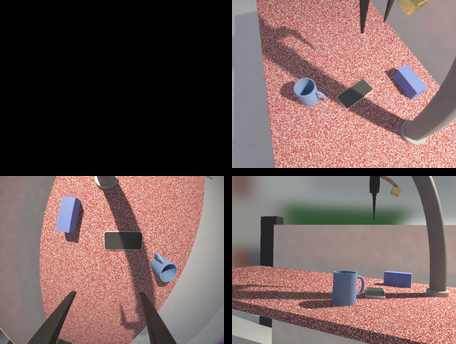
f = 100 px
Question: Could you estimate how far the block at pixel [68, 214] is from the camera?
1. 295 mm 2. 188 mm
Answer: 1. 295 mm

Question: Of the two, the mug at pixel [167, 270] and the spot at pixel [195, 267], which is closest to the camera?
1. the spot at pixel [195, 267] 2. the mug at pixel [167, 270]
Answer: 2. the mug at pixel [167, 270]

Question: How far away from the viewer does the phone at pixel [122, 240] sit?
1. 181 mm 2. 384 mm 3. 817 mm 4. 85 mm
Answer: 2. 384 mm

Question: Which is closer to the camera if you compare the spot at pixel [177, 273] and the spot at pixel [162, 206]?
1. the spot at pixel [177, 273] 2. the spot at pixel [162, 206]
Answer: 2. the spot at pixel [162, 206]

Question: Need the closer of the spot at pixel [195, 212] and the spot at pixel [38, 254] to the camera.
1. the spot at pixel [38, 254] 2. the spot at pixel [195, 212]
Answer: 2. the spot at pixel [195, 212]

